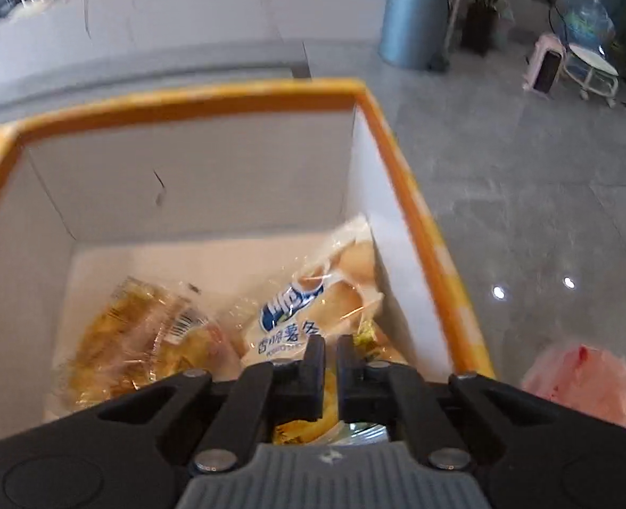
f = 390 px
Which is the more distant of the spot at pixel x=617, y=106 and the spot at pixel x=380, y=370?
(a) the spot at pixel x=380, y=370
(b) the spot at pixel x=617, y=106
(b) the spot at pixel x=617, y=106

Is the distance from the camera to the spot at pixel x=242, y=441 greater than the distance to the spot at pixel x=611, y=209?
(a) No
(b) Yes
(a) No

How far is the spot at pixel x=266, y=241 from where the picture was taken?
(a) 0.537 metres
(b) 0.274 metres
(b) 0.274 metres

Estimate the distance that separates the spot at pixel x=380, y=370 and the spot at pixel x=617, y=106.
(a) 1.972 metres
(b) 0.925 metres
(a) 1.972 metres

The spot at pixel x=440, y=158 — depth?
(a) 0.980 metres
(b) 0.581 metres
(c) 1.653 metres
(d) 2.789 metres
(a) 0.980 metres

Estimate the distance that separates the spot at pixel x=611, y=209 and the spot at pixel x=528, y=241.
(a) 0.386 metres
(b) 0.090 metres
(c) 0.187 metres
(a) 0.386 metres

